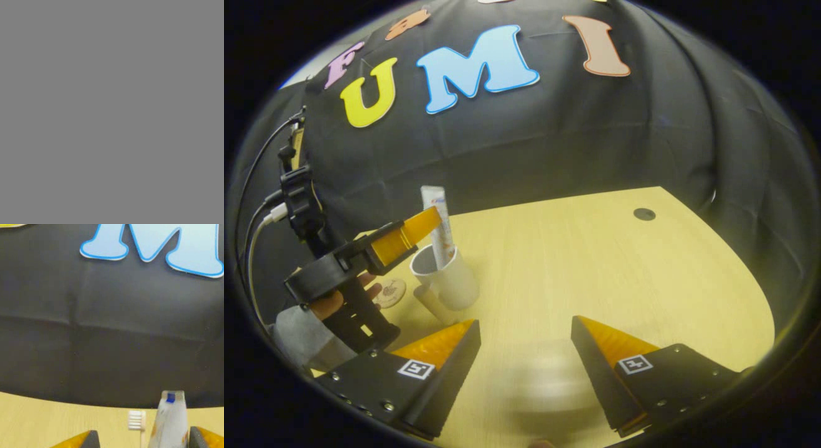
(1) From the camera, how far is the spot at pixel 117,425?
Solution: Roughly 16.0 inches.
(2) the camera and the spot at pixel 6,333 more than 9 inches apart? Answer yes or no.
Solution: Yes.
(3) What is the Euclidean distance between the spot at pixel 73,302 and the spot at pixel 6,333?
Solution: Roughly 8.9 inches.
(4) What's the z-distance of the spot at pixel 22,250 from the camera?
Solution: Roughly 19.7 inches.
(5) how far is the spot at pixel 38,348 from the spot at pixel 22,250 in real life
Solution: Roughly 12.8 inches.
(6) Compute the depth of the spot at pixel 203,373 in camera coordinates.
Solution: Roughly 22.6 inches.
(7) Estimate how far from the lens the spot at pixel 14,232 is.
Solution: Roughly 19.3 inches.
